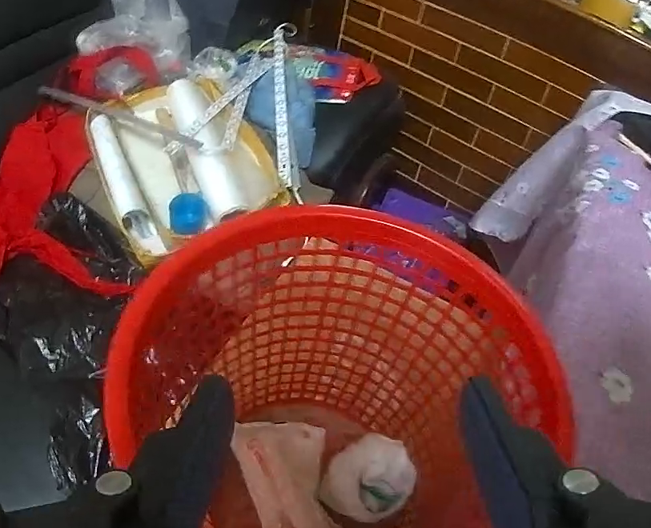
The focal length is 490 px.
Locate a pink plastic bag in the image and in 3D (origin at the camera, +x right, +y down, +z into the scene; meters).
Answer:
[296, 516], at (-0.021, 0.169, 0.300)

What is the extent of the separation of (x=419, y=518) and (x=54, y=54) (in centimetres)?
95.1

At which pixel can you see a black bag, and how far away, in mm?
(64, 300), 601 mm

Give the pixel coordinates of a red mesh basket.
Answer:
(160, 332)

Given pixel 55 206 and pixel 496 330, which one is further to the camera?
pixel 55 206

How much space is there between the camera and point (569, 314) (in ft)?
0.987

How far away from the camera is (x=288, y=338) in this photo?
0.322 m

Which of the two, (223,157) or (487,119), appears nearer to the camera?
(223,157)

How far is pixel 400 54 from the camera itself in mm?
1016

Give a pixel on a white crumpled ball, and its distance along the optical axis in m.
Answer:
[372,476], 0.303 m

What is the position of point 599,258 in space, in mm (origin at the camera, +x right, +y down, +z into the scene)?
(213, -4, 343)

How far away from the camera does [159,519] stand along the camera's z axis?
0.235 ft

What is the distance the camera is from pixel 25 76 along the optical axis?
74.6 centimetres

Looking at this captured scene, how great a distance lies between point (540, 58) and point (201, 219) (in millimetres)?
694

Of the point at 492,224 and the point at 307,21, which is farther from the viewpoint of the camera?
the point at 307,21

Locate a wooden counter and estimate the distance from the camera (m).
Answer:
(512, 68), 0.875 m

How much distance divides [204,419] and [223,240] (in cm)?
14.9

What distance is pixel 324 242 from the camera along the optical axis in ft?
0.929

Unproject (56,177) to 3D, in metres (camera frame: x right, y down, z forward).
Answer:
(-0.440, -0.139, 0.710)

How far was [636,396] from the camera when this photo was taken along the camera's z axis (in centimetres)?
25.4

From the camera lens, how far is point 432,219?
43.85 inches

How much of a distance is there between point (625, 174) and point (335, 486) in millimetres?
419
